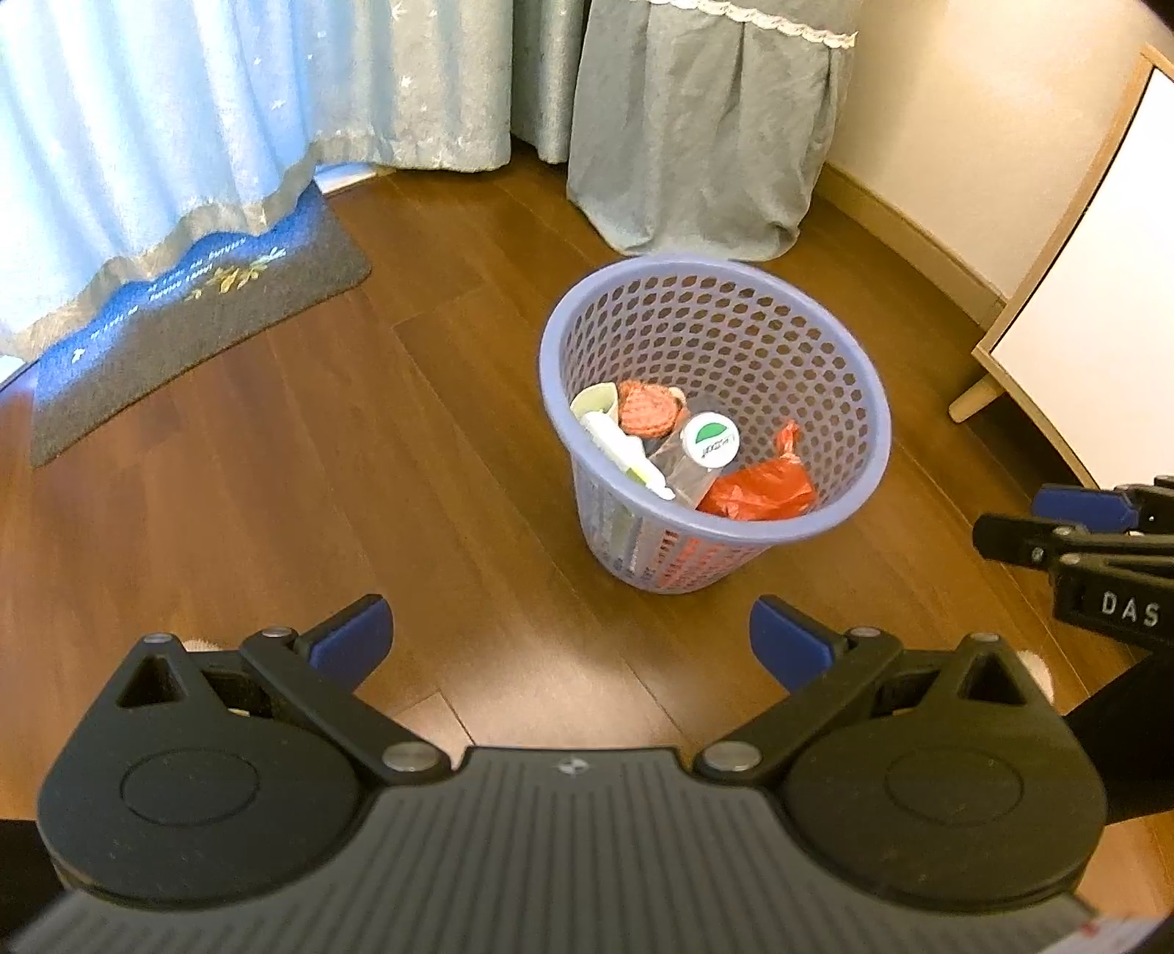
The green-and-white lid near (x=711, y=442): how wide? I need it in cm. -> 3.7 centimeters
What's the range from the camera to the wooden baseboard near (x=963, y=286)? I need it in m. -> 0.749 meters
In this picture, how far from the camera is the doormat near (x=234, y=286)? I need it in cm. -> 69.2 centimeters
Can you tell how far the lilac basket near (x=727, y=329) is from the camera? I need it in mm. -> 435 millimeters
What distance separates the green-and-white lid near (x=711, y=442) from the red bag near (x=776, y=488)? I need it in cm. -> 7.7 centimeters
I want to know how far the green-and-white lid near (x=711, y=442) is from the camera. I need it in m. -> 0.336 meters
